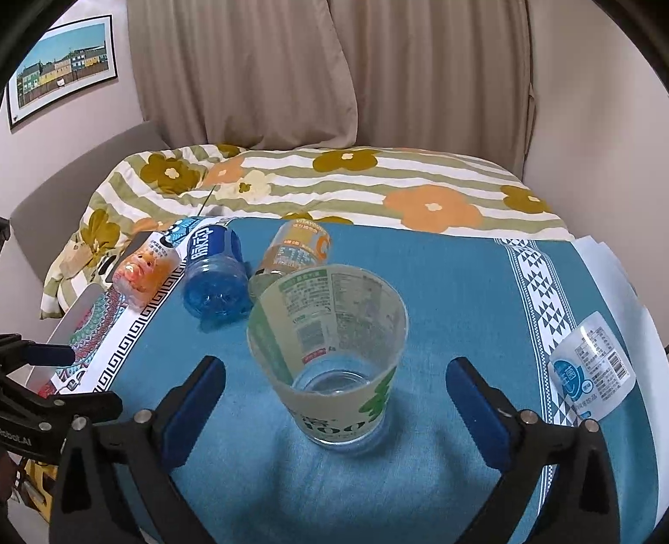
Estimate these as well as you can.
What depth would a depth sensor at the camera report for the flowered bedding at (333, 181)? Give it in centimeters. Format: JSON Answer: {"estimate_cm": 88.4}
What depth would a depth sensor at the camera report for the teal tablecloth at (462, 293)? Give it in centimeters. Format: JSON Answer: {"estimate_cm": 24.2}
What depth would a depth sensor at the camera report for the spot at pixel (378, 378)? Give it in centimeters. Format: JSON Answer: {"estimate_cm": 8.2}
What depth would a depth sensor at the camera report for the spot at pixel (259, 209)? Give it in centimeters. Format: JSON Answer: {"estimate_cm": 81.9}
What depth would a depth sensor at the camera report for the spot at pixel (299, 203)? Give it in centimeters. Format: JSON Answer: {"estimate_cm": 81.3}
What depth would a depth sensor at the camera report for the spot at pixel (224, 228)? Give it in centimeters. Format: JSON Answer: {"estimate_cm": 26.3}
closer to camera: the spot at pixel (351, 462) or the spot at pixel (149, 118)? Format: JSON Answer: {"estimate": "spot at pixel (351, 462)"}
